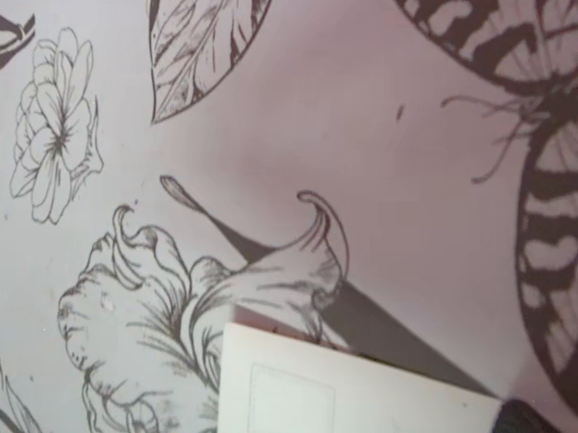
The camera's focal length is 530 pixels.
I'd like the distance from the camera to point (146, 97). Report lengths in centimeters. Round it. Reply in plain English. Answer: Point (146, 97) lies at roughly 16cm from the camera.
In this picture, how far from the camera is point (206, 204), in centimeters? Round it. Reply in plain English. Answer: The distance between the lens and point (206, 204) is 15cm.
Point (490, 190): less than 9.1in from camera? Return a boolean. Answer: true
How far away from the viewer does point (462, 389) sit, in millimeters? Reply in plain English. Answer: The depth of point (462, 389) is 114mm.
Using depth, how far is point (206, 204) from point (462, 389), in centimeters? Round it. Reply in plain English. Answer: The distance of point (206, 204) from point (462, 389) is about 7cm.
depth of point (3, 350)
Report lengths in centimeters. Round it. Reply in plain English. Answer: Point (3, 350) appears at a camera distance of 20cm.
